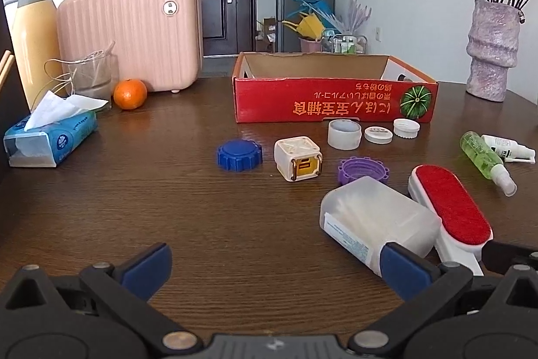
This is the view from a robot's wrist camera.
Check whether the white cube measures more than 8 centimeters from side to side. (Y/N)
N
Which one is less deep in the scene, the red lint brush or the tissue pack?
The red lint brush
Estimate, in the real 3D scene, the distance from the white cube near (298, 158) to the red lint brush near (448, 208).
Around 15.9 centimeters
Hey, how wide's the blue cap?
Around 5.4 centimeters
How far is the frosted plastic case near (376, 218) from the open red cardboard box near (335, 103)?
Around 28.1 centimeters
